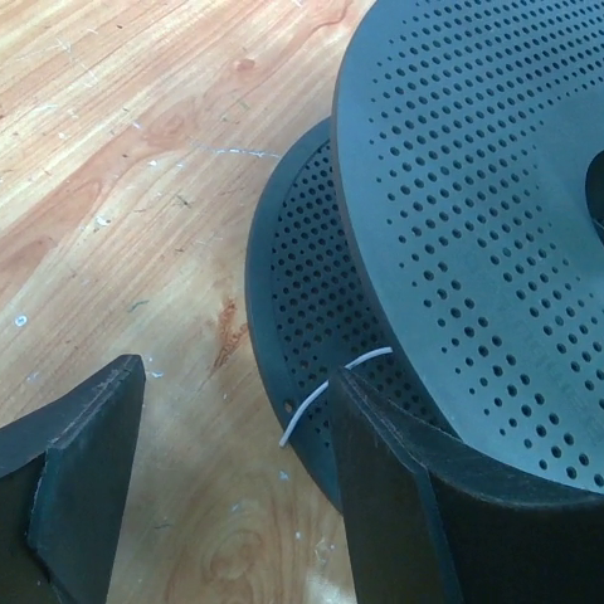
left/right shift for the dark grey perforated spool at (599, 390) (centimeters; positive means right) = 7.7
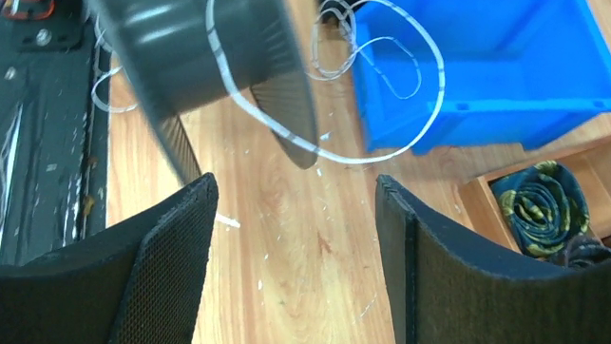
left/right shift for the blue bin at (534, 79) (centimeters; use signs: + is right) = 27.2
